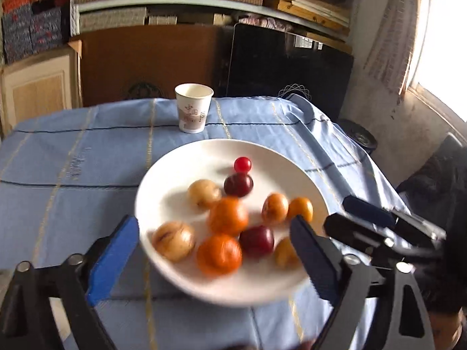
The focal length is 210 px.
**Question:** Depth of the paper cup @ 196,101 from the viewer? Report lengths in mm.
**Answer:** 358

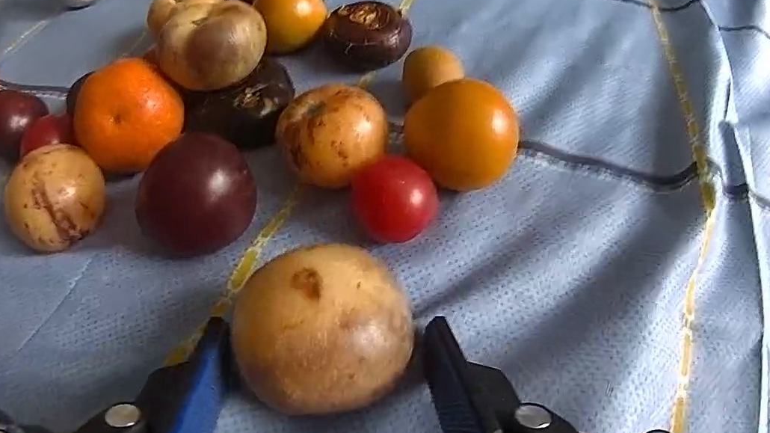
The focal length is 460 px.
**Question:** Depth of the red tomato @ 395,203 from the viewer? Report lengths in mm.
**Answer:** 137

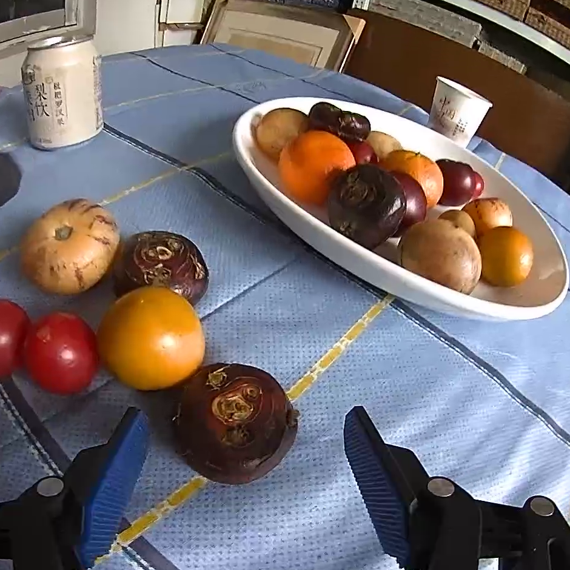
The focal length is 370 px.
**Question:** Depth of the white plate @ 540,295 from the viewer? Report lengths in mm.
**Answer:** 172

